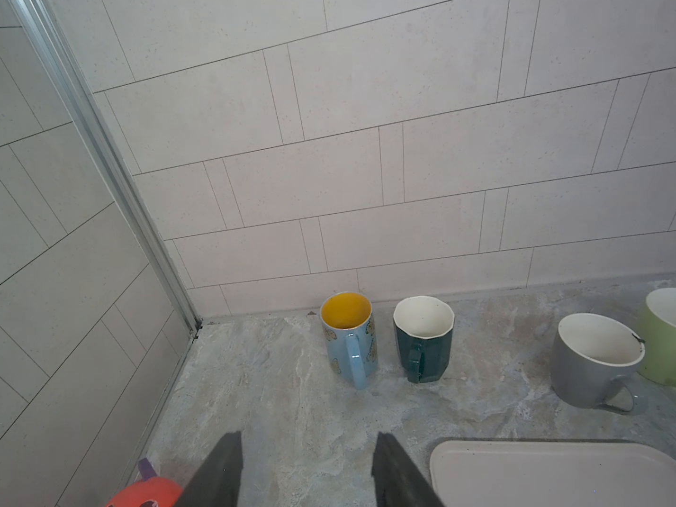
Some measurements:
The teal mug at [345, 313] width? ~76 mm
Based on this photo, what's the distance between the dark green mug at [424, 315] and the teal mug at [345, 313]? ~126 mm
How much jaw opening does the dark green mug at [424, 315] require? ~74 mm
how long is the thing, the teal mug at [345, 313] ~143 mm
